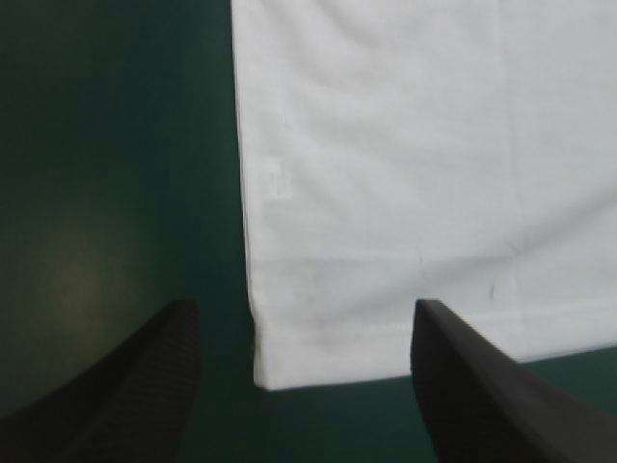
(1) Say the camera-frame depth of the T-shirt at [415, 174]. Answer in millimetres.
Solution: 223 millimetres
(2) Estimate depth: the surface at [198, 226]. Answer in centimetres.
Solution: 21.7 centimetres
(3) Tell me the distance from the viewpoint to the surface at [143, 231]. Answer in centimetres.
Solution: 21.5 centimetres
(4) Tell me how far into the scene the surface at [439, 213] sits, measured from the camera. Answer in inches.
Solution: 8.7 inches
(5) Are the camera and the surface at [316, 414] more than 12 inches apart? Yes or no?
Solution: No
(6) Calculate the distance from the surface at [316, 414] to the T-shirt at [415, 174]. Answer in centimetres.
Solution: 11.8 centimetres
